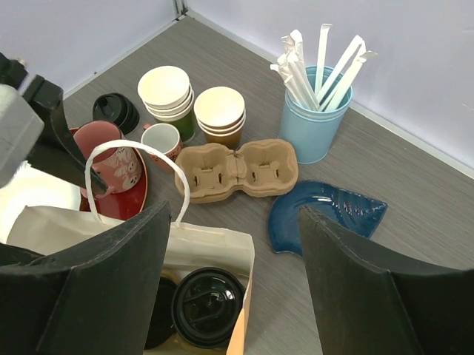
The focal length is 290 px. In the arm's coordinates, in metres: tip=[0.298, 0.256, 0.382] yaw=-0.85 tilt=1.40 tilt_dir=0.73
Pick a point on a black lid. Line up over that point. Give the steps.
Black lid: pixel (208, 299)
Where the gripper would land: (240, 286)
Error right in the picture ≈ -0.037 m
Error up in the picture ≈ -0.016 m
Picture right, in the arm's axes = (cos(yaw), sin(yaw)) = (cos(-0.85), sin(-0.85)) = (0.660, -0.751)
Picture up, in the arm's axes = (-sin(yaw), cos(yaw)) = (0.751, 0.660)
Move = error right · picture right + error up · picture up = -0.037 · (0.660, -0.751) + (-0.016) · (0.751, 0.660) = (-0.036, 0.017) m
Goal = tip + move = (0.298, 0.256) + (-0.036, 0.017) = (0.262, 0.273) m
Length of the move = √((-0.036)² + 0.017²) = 0.040 m
Lined up before moving (within 0.02 m)? 0.040 ≥ 0.02, so no
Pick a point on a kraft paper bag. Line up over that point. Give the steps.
Kraft paper bag: pixel (45, 229)
Where the gripper would land: (240, 286)
Error right in the picture ≈ -0.189 m
Error up in the picture ≈ 0.035 m
Picture right, in the arm's axes = (cos(yaw), sin(yaw)) = (cos(-0.85), sin(-0.85)) = (0.660, -0.751)
Picture up, in the arm's axes = (-sin(yaw), cos(yaw)) = (0.751, 0.660)
Move = error right · picture right + error up · picture up = -0.189 · (0.660, -0.751) + 0.035 · (0.751, 0.660) = (-0.098, 0.165) m
Goal = tip + move = (0.298, 0.256) + (-0.098, 0.165) = (0.200, 0.421) m
Length of the move = √((-0.098)² + 0.165²) = 0.192 m
Lined up before moving (within 0.02 m)? 0.192 ≥ 0.02, so no
